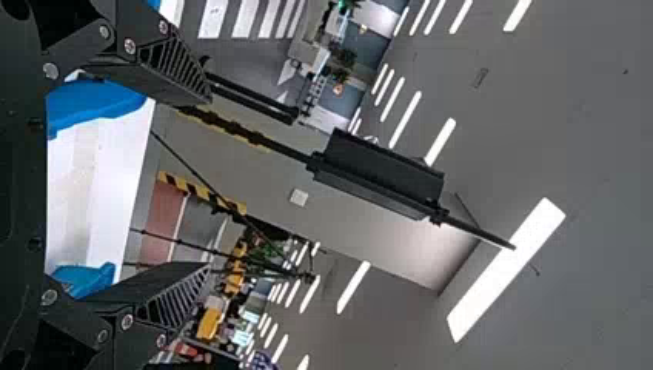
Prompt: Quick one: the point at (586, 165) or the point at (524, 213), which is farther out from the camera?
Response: The point at (524, 213)

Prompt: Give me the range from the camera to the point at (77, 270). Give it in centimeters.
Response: 57 cm

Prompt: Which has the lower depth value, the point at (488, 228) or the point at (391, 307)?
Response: The point at (488, 228)

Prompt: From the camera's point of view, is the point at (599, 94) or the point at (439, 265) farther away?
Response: The point at (439, 265)

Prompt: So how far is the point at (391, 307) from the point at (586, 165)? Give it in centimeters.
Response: 251 cm

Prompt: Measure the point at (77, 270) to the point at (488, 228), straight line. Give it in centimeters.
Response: 283 cm

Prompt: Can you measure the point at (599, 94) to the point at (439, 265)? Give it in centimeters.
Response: 171 cm

